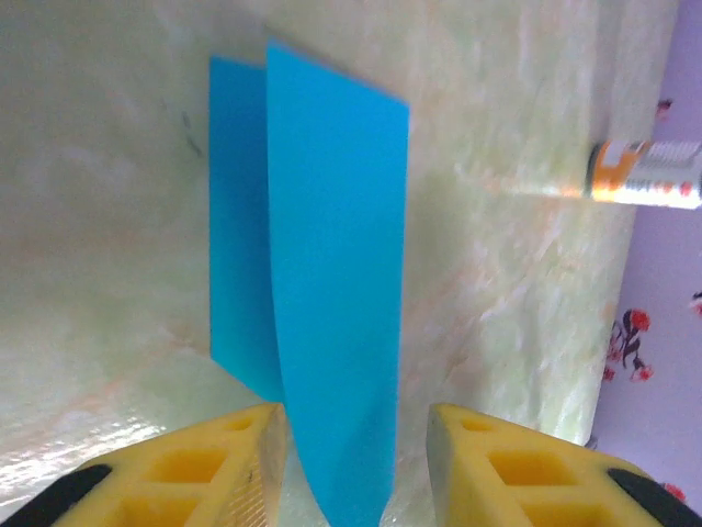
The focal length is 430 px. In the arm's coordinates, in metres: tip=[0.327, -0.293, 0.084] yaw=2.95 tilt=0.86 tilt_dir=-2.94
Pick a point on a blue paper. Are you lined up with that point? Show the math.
Blue paper: at (233, 334)
Spot straight below the gripper: (210, 325)
Error right in the picture ≈ 0.004 m
Error up in the picture ≈ -0.002 m
Picture right, in the arm's axes = (cos(yaw), sin(yaw)) = (cos(2.95), sin(2.95)) = (-0.982, 0.190)
Picture up, in the arm's axes = (-sin(yaw), cos(yaw)) = (-0.190, -0.982)
Move = error right · picture right + error up · picture up = 0.004 · (-0.982, 0.190) + (-0.002) · (-0.190, -0.982) = (-0.004, 0.003) m
Goal = tip + move = (0.327, -0.293) + (-0.004, 0.003) = (0.323, -0.290) m
Length of the move = √((-0.004)² + 0.003²) = 0.005 m
Lined up (within 0.02 m)? 0.005 < 0.02, so yes
